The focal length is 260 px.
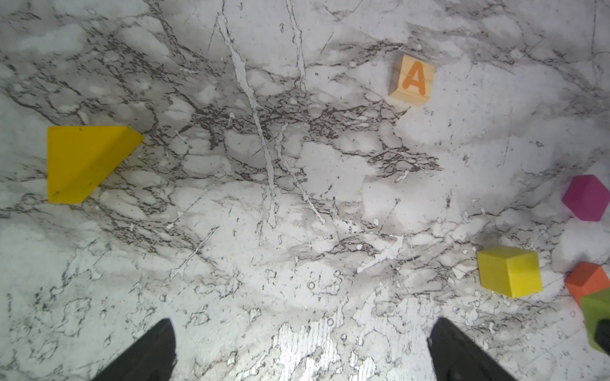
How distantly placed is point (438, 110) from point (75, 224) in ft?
0.960

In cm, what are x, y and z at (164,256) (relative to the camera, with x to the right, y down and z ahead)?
(-9.9, 4.3, 18.3)

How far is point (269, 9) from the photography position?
0.205 meters

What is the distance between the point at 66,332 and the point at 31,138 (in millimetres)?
120

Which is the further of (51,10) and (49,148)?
(51,10)

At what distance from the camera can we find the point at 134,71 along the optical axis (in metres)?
0.183

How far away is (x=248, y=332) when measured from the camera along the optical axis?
0.632 ft

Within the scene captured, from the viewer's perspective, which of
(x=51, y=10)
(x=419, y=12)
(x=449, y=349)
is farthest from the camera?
(x=419, y=12)

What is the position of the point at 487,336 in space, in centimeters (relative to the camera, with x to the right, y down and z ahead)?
(16.0, 12.0, 23.5)

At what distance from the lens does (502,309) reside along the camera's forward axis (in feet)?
0.786

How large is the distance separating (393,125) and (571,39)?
22.3 cm

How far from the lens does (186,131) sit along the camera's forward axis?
189 millimetres

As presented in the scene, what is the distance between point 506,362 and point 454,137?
0.633 feet

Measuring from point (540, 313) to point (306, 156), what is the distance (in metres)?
0.257

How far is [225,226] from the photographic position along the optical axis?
0.630 feet

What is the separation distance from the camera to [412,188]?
22.6 cm

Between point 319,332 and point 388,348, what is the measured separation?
0.196 ft

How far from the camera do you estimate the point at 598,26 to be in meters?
0.279

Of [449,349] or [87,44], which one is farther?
[87,44]

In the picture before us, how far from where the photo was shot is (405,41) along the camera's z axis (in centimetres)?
23.0

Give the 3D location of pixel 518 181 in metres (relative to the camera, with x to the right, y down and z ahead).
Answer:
(0.201, -0.008, 0.249)

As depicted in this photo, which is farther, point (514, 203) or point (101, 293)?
point (514, 203)

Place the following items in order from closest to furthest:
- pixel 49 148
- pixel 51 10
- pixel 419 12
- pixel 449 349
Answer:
pixel 449 349
pixel 49 148
pixel 51 10
pixel 419 12
